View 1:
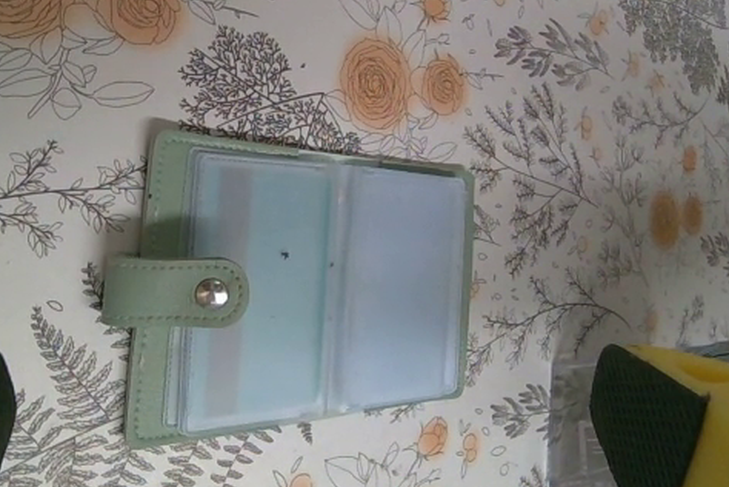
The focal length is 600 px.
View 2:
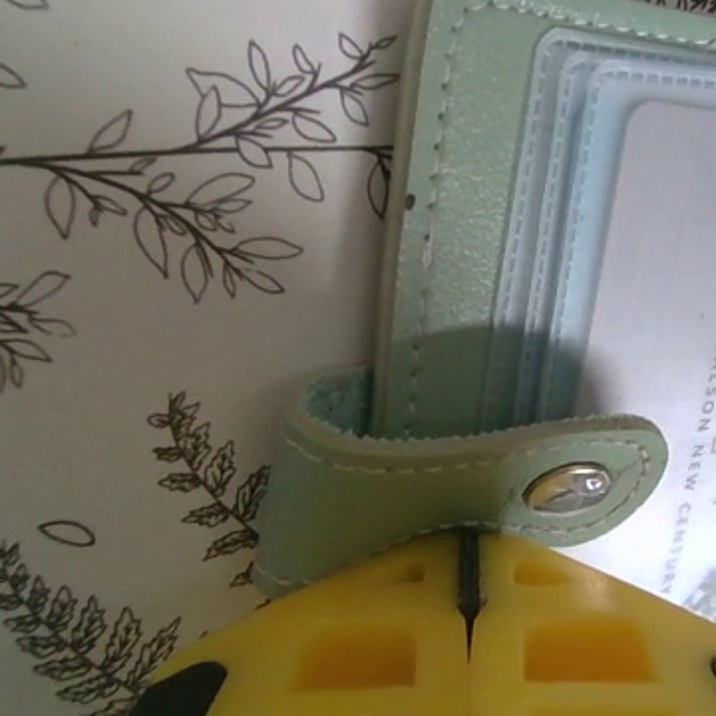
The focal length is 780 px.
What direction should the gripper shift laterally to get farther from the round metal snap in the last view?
Left
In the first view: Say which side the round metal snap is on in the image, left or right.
Left
